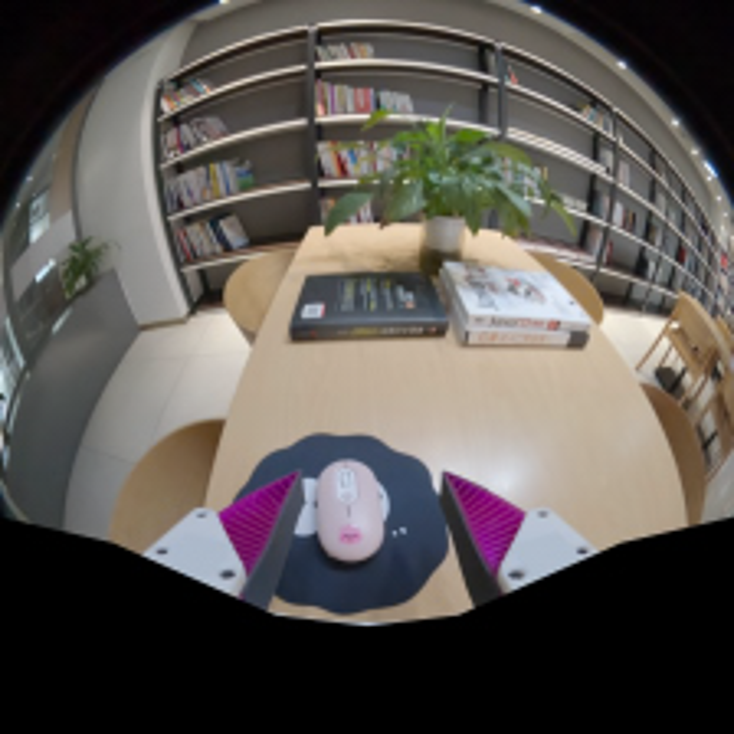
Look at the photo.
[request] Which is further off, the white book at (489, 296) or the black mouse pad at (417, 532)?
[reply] The white book
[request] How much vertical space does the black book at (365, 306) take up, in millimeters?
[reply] ~31 millimeters
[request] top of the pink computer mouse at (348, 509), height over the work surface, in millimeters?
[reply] ~36 millimeters
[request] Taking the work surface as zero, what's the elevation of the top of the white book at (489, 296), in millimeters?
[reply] ~53 millimeters
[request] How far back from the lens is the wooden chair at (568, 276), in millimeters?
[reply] ~739 millimeters
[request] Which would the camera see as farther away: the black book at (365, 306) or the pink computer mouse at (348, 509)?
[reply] The black book
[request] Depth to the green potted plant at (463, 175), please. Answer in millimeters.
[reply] ~391 millimeters
